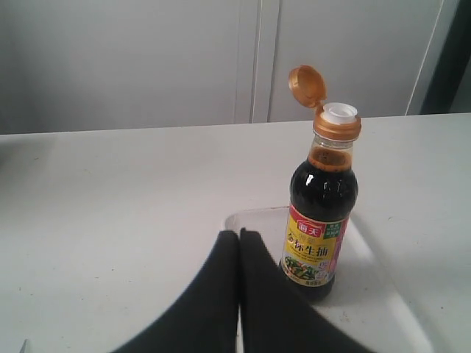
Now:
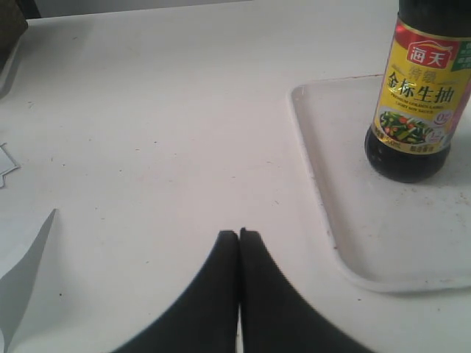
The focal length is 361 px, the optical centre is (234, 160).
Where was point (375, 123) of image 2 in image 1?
[283, 261]
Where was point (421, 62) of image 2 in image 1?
[305, 232]
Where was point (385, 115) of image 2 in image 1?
[288, 258]
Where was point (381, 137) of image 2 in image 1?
[287, 272]
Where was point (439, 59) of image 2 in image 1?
[315, 232]
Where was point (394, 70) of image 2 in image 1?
[291, 232]
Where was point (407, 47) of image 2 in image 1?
[296, 221]
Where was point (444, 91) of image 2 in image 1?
[321, 249]
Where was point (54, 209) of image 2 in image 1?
[25, 340]
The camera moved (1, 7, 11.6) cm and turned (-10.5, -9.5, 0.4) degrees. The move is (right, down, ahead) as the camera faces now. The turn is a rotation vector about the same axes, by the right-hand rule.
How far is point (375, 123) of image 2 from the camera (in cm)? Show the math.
Same point in image 1: (283, 261)
Lens distortion: small
With the camera's turn undone = (283, 261) rotated by (10.5, 9.5, -0.4) degrees = (344, 194)
Disparity in y = 194 - 123 = 71 px
Pixels from centre = 194 - 160 = 34 px
Depth = (focal length × move down - pixels from centre × move ahead) / disparity = (361 × 7 - 34 × 11.6) / 71 = (2527 - 394.4) / 71 = 2132.6 / 71 = 30.0 cm
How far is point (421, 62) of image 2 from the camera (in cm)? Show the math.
Same point in image 1: (305, 232)
Lens distortion: small
With the camera's turn undone = (305, 232) rotated by (10.5, 9.5, -0.4) degrees = (368, 166)
Disparity in y = 166 - 62 = 104 px
Pixels from centre = 166 - 160 = 6 px
Depth = (focal length × move down - pixels from centre × move ahead) / disparity = (361 × 7 - 6 × 11.6) / 104 = (2527 - 69.6) / 104 = 2457.4 / 104 = 23.6 cm
